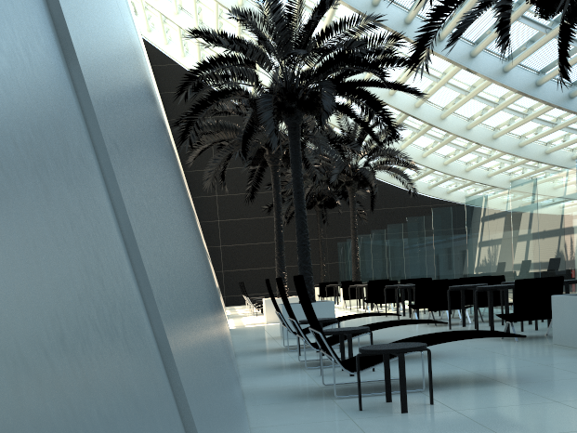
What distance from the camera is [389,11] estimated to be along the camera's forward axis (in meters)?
22.5

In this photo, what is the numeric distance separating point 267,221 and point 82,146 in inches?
1551

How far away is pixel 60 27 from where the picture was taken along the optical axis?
1.42 metres

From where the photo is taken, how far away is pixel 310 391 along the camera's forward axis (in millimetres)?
7867

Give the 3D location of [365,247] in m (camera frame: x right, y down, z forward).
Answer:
(3.06, 1.26, 32.64)

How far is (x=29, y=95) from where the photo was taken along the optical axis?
0.91m

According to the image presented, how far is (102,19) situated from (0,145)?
7.62 ft

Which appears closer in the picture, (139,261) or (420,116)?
(139,261)

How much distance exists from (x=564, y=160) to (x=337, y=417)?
2461 cm

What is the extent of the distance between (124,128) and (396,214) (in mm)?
39463

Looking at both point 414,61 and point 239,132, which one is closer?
point 414,61

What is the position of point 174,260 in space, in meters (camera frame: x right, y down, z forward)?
(-0.35, 0.14, 2.53)

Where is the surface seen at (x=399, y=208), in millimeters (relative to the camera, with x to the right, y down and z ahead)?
(5523, -324, 41224)

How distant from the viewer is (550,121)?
84.8ft

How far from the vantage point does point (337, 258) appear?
134ft

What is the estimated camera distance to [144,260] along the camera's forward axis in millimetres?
1439

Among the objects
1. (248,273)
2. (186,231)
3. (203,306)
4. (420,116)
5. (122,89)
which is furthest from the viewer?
(248,273)

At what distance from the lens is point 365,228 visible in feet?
135

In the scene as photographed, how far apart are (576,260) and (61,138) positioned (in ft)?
46.0

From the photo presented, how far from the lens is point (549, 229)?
49.8ft

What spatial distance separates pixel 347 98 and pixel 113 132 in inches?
581

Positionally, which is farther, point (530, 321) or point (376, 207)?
point (376, 207)

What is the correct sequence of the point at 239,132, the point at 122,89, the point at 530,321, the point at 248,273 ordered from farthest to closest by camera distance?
the point at 248,273 > the point at 239,132 > the point at 530,321 > the point at 122,89
